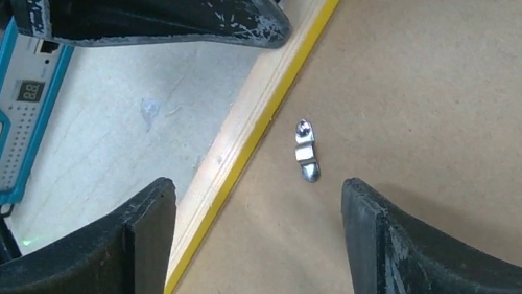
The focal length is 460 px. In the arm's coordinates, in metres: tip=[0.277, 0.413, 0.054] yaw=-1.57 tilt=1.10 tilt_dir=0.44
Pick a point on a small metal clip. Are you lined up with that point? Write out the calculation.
Small metal clip: at (305, 151)
Spot straight below the gripper: (309, 183)
Error right in the picture ≈ -0.001 m
Error up in the picture ≈ 0.012 m
Picture right, in the arm's axes = (cos(yaw), sin(yaw)) = (cos(-1.57), sin(-1.57)) = (0.001, -1.000)
Picture up, in the arm's axes = (-sin(yaw), cos(yaw)) = (1.000, 0.001)
Move = error right × picture right + error up × picture up = -0.001 × (0.001, -1.000) + 0.012 × (1.000, 0.001) = (0.012, 0.001) m
New position = tip + move = (0.277, 0.413) + (0.012, 0.001) = (0.289, 0.414) m
Distance to move = √(0.012² + 0.001²) = 0.012 m
Lined up (within 0.02 m)? 0.012 < 0.02, so yes
